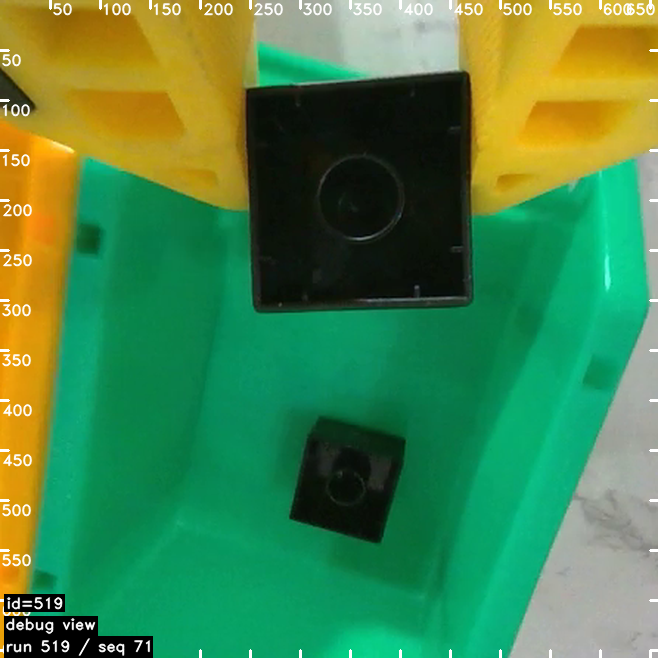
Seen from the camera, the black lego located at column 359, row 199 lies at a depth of 8.4cm.
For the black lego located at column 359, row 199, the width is 3.1cm.
